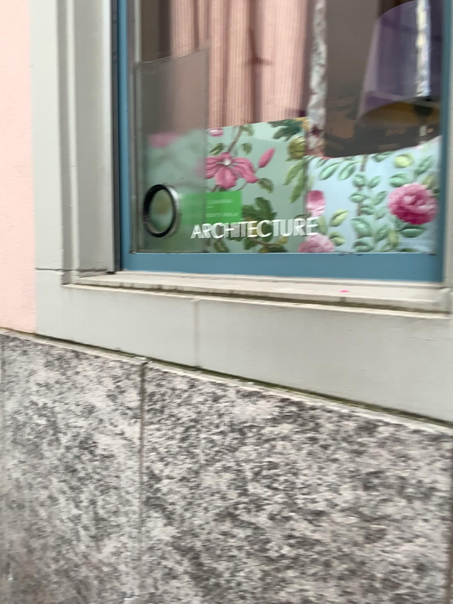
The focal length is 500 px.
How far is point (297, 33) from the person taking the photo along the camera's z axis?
1306mm

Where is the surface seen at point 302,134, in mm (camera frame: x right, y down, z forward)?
(181, -381, 1191)

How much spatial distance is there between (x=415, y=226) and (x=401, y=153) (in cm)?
13

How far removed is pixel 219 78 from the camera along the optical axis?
148cm

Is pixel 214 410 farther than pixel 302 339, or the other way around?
pixel 214 410

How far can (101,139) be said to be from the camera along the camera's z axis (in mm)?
1312

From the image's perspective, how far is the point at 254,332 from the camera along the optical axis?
86 cm

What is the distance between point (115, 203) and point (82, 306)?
312mm

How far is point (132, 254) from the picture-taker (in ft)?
4.35

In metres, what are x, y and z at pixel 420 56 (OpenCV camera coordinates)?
(0.34, -0.42, 0.88)

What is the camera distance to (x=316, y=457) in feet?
2.52

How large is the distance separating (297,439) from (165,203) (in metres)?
0.77

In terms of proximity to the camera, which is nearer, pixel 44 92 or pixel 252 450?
pixel 252 450

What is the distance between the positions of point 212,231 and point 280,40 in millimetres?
547

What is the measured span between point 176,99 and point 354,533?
1.26 metres

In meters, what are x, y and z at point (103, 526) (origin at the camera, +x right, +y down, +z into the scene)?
(-0.28, 0.52, 1.14)

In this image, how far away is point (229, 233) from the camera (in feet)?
3.94

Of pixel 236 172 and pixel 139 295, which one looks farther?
pixel 236 172

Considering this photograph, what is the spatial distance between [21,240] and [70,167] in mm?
256

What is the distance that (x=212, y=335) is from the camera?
0.92 meters

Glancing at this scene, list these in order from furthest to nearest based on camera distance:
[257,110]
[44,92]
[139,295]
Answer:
[257,110], [44,92], [139,295]

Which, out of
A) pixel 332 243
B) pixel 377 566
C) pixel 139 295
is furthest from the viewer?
pixel 139 295

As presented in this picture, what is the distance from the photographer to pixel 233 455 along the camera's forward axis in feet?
2.89
